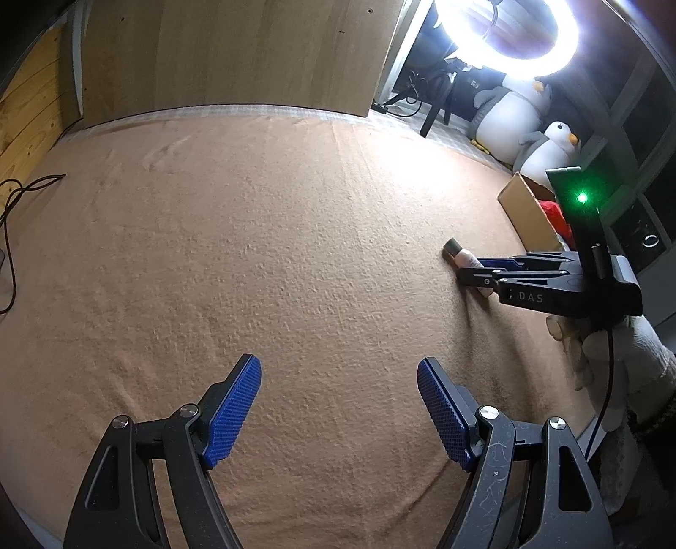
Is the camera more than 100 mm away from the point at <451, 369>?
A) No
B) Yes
B) Yes

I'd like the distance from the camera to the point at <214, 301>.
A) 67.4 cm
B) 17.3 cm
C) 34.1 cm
B) 17.3 cm

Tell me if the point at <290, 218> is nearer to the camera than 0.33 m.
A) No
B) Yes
B) Yes

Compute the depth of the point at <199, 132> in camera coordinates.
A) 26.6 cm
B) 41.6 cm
A) 26.6 cm

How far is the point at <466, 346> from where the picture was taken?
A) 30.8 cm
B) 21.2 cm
B) 21.2 cm

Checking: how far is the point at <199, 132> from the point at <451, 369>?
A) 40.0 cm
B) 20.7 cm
A) 40.0 cm

